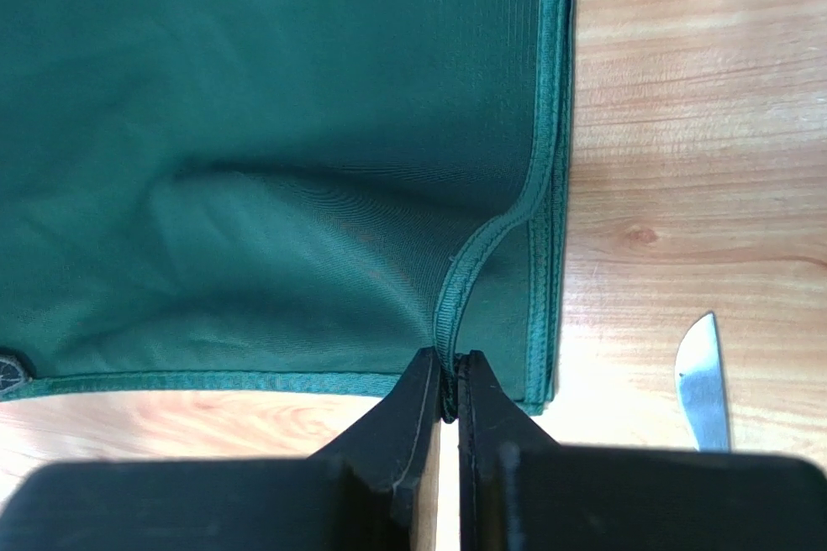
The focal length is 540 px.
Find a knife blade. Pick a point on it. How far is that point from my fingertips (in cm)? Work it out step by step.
Where the fingertips would meet: pixel (444, 363), depth ≈ 14.9 cm
Knife blade: pixel (698, 366), depth ≈ 18.8 cm
Forward = object depth − fingertip depth = 18.8 − 14.9 = 3.9 cm
Right of the fingertips ≈ 8.9 cm
Down from the fingertips ≈ 0.6 cm
Total distance = √(forward² + right² + down²) = √(3.9² + 8.9² + 0.6²) = 9.7 cm
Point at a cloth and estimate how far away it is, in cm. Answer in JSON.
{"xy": [269, 166], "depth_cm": 21.5}
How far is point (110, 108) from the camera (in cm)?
23.4
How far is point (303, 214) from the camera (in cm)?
20.8
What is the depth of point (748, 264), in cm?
16.9
